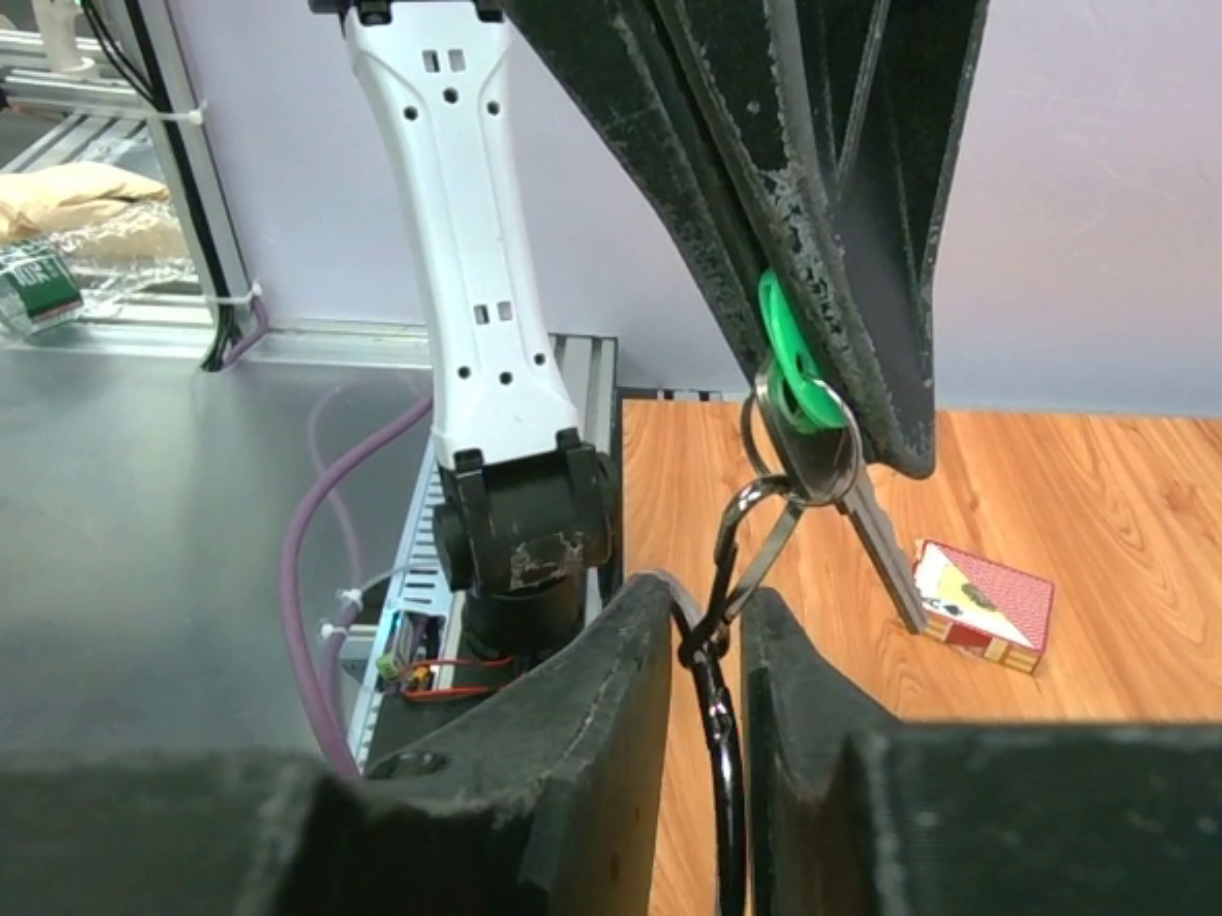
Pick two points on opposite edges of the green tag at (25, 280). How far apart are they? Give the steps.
Actual size ~ 6.4 cm
Edge pixels: (10, 244), (45, 328)
Size in pixels = sqrt((45 - 10)**2 + (328 - 244)**2) = 91 px
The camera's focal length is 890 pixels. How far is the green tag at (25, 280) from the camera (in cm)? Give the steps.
Depth = focal length * actual size / size in pixels = 890 * 6.4 / 91 = 62.6 cm
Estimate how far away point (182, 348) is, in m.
0.679
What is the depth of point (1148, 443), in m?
0.740
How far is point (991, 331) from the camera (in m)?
0.770
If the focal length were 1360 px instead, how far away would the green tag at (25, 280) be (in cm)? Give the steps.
Depth = focal length * actual size / size in pixels = 1360 * 6.4 / 91 = 95.6 cm
